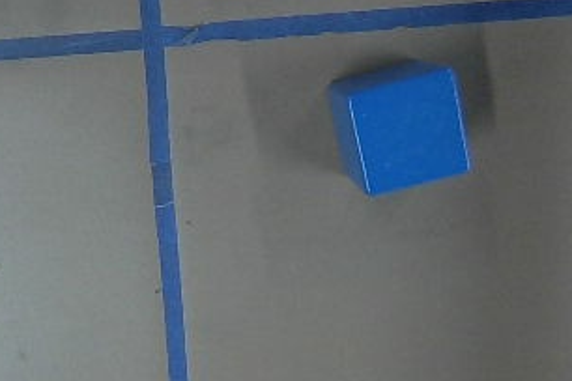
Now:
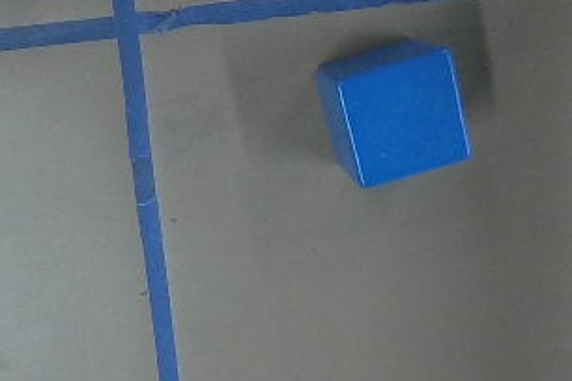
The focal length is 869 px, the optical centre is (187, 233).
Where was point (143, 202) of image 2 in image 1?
[160, 204]
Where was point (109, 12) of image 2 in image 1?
[137, 25]
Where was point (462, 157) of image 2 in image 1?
[462, 171]
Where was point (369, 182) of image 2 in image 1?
[374, 190]
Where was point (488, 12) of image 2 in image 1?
[490, 37]
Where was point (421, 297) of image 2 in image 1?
[421, 306]
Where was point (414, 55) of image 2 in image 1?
[419, 73]
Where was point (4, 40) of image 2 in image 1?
[38, 47]
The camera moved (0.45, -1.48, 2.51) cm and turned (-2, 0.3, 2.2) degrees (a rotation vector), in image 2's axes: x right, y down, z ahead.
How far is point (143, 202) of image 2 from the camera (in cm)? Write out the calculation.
Match in image 1: (160, 204)
Lens distortion: small
Without the rotation = (160, 204) rotated by (2, -0.3, -2.2) degrees = (154, 175)
Shift in y = 175 - 202 = -27 px
Pixels from centre = 175 - 233 = -58 px
Depth = (focal length × move down - pixels from centre × move ahead) / shift = (869 × (-1.48) - (-58) × 2.51) / (-27) = (-1286.12 - (-145.58)) / (-27) = -1140.54 / (-27) = 42.2 cm
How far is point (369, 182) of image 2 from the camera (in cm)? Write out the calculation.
Match in image 1: (374, 190)
Lens distortion: small
Without the rotation = (374, 190) rotated by (2, -0.3, -2.2) degrees = (367, 153)
Shift in y = 153 - 182 = -29 px
Pixels from centre = 153 - 233 = -80 px
Depth = (focal length × move down - pixels from centre × move ahead) / shift = (869 × (-1.48) - (-80) × 2.51) / (-29) = (-1286.12 - (-200.8)) / (-29) = -1085.32 / (-29) = 37.4 cm
